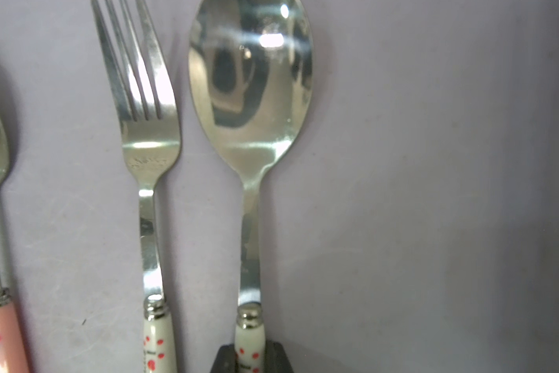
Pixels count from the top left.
Are my fingertips within 6.4 centimeters of the spoon at column 250, row 52? Yes or no?
No
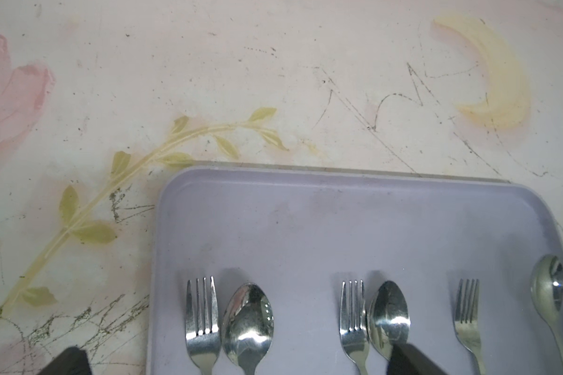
Are my fingertips within 20 centimeters of the spoon at column 249, row 314? Yes or no?
Yes
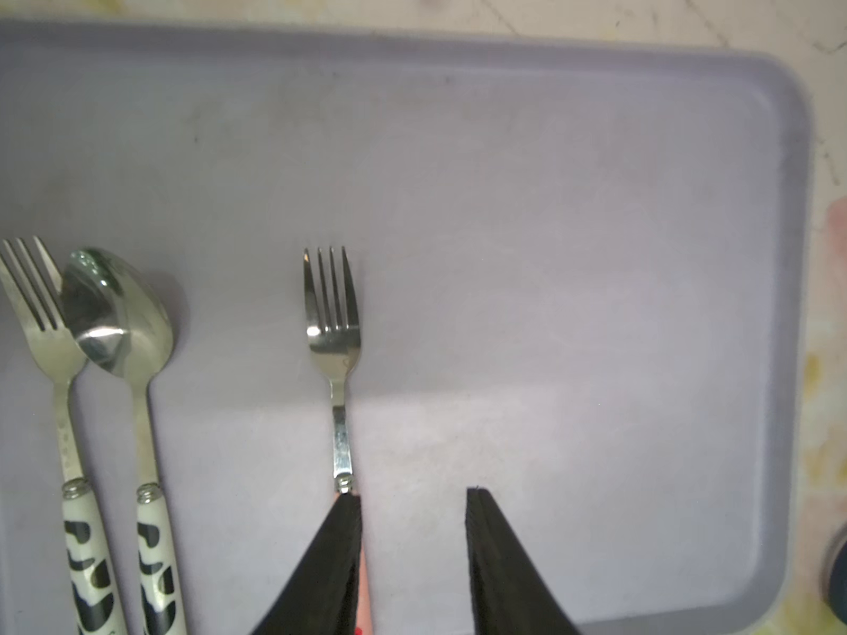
Are my fingertips within 7 centimeters of the cow-print handle at column 97, row 600? Yes or no?
No
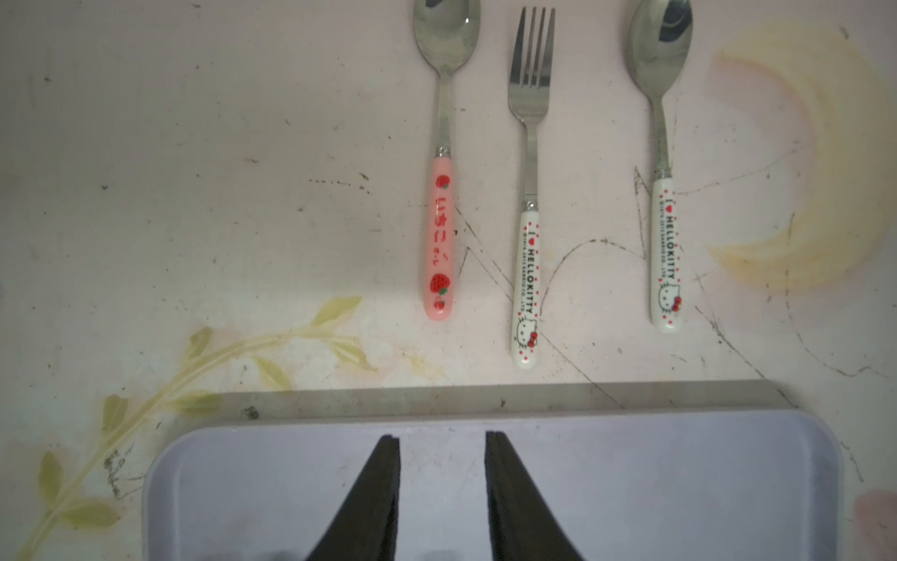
Are my fingertips within 12 centimeters of the white-handled fork? Yes or no?
No
